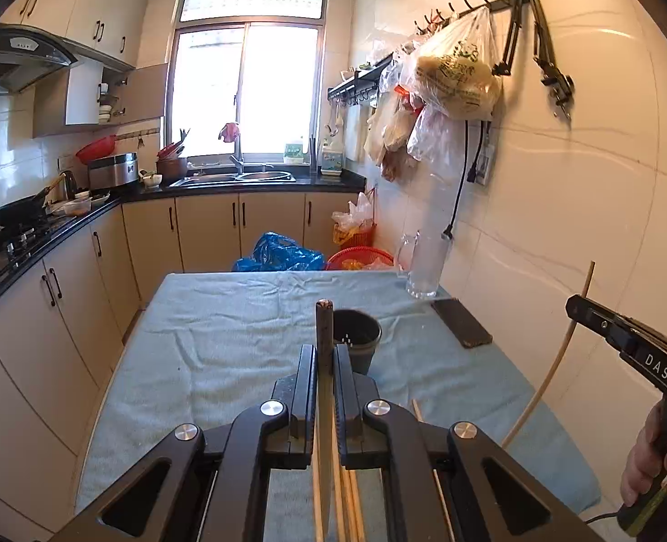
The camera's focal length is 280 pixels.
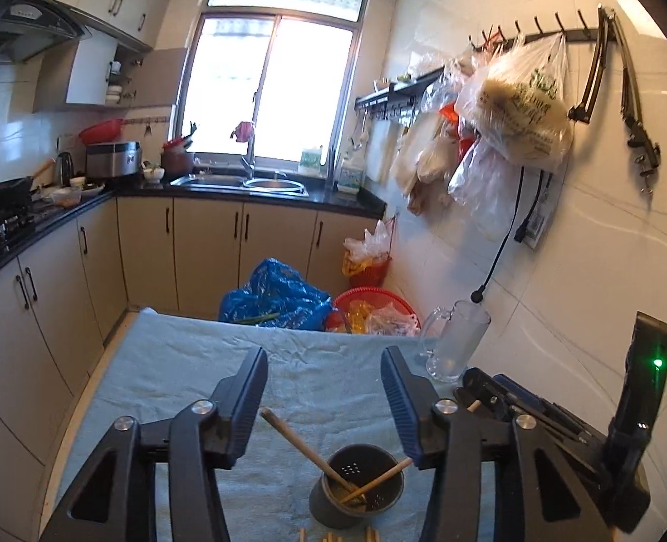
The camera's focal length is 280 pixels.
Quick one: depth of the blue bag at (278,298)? Depth: 33.6 inches.
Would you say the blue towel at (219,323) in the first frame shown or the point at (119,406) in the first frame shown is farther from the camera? That would be the blue towel at (219,323) in the first frame shown.
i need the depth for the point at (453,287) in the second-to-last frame 33.5 inches from the camera.
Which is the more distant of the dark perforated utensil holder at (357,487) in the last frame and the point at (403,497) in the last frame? Farther: the point at (403,497) in the last frame
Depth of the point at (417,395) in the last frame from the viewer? 3.5 inches.
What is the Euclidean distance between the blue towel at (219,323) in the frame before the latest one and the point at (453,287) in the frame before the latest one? roughly 27.8 inches
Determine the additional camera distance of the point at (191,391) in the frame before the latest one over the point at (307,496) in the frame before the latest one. Roughly 4.2 inches.
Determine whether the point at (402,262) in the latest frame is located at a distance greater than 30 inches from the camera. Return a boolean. True
